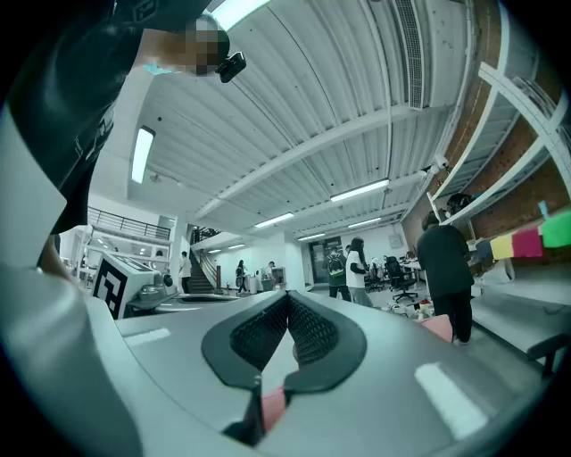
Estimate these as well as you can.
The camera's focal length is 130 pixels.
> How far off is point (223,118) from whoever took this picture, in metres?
1.295 metres
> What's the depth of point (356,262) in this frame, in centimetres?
174.0 centimetres
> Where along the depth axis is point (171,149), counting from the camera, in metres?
1.516 metres
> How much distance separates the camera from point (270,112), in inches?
52.1 inches
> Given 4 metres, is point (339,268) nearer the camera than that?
yep
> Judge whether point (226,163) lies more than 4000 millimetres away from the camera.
nope
